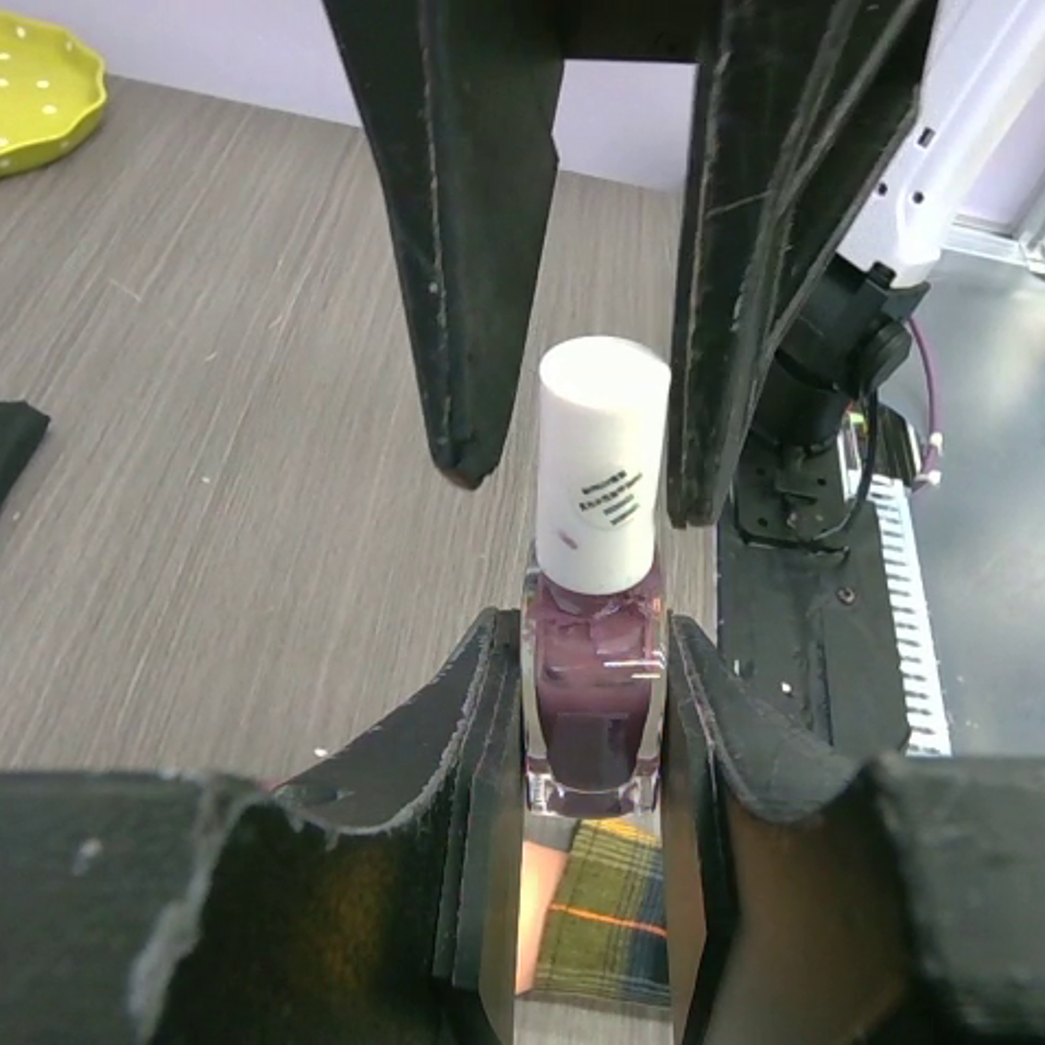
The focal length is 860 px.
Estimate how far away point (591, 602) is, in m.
0.115
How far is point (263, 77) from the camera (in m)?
0.685
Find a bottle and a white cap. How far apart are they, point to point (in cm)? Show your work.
Bottle: pixel (595, 597), depth ≈ 11.5 cm
White cap: pixel (604, 388), depth ≈ 9.9 cm
Difference in the image plane ≈ 2.5 cm
Depth difference = 11.5 - 9.9 = 1.6 cm
Total distance = sqrt(difference in the image plane^2 + depth difference^2) = sqrt(2.5^2 + 1.6^2) = 3.0 cm
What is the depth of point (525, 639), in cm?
11.6
